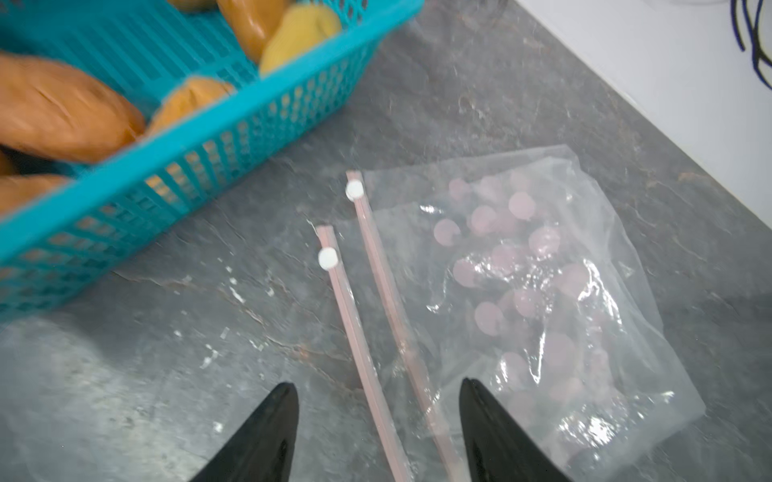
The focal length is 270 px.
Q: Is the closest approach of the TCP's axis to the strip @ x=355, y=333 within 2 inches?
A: Nope.
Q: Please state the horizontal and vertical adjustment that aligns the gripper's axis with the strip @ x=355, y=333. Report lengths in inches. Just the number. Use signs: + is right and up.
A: -0.8, -2.6
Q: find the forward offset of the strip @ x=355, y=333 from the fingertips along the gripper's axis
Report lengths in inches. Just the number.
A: 3.7
